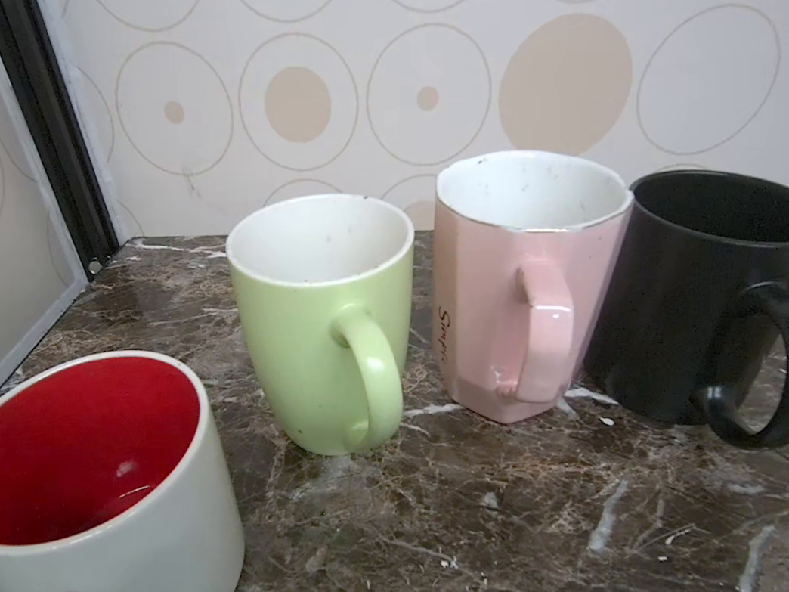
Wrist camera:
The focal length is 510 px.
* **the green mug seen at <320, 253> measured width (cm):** 7.1
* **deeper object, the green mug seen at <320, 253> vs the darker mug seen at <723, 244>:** green mug
